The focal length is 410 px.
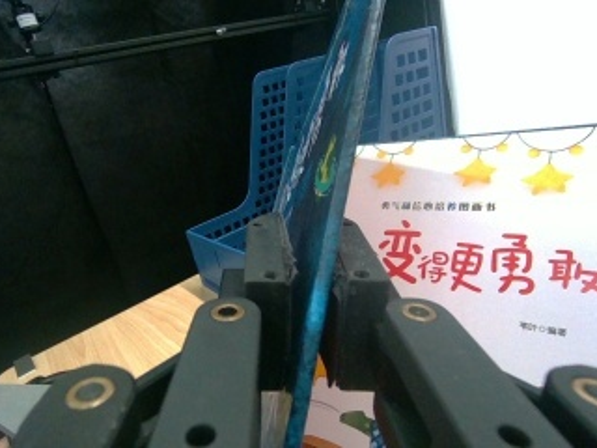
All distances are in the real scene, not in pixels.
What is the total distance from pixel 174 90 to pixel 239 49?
0.907ft

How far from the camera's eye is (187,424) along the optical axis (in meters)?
0.049

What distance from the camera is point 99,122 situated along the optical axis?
1.161 metres

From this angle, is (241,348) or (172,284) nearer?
(241,348)

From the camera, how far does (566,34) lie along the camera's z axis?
1.379 metres

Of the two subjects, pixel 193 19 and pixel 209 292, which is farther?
pixel 193 19

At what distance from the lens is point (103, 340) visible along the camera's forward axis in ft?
1.666

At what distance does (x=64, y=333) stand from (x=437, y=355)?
136.3 centimetres

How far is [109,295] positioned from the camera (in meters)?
1.251

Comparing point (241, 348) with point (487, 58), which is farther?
point (487, 58)

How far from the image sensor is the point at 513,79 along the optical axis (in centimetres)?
154.3

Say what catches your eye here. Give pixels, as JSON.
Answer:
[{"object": "rack", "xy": [280, 157]}, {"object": "white title page", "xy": [525, 280]}, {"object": "cover", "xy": [318, 232]}]

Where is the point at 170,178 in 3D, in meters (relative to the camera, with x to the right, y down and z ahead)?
(-0.428, -0.153, 1.321)

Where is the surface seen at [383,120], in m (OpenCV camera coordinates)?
(0.086, -0.107, 0.426)

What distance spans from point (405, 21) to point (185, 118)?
878 mm

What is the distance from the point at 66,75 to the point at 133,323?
2.942ft

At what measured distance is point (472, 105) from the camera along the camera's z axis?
172.8 centimetres

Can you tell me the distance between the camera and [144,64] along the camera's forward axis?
3.953ft
